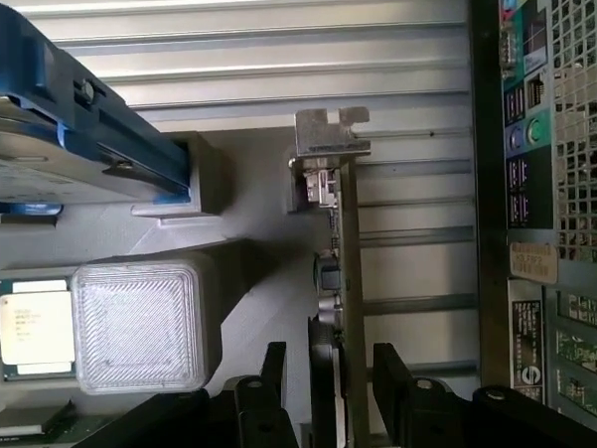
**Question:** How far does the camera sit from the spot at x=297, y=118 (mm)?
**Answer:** 103 millimetres.

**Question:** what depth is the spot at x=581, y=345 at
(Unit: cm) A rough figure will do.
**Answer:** 18 centimetres.

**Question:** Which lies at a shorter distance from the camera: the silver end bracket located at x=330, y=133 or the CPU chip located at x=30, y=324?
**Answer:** The silver end bracket.

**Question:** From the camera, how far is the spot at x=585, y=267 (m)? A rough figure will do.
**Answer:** 0.15 metres.

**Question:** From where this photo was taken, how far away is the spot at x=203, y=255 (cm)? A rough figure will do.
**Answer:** 9 centimetres.

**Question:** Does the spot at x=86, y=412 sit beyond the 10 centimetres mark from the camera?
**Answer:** Yes.

